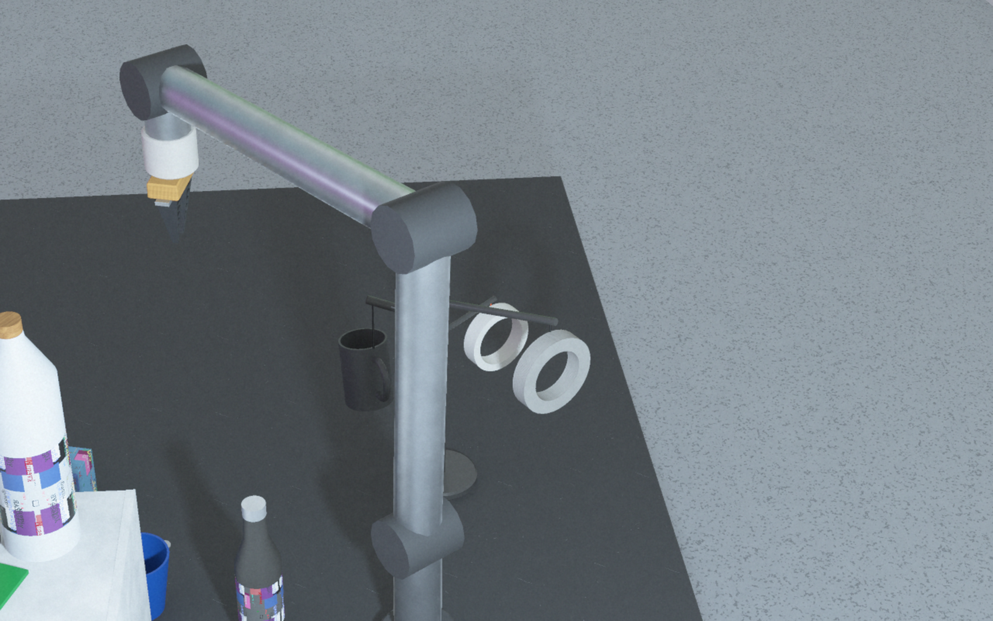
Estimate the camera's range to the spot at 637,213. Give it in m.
Around 4.57 m.
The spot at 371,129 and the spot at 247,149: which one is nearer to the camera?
That's the spot at 247,149.
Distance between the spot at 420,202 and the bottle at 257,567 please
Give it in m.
My estimate is 0.58 m.
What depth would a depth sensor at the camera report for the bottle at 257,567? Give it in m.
2.13 m or so.
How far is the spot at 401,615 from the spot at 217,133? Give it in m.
I get 0.65 m.
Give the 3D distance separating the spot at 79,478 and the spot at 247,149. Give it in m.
That's roughly 0.61 m.
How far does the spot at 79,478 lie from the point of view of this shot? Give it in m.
Estimated at 2.37 m.
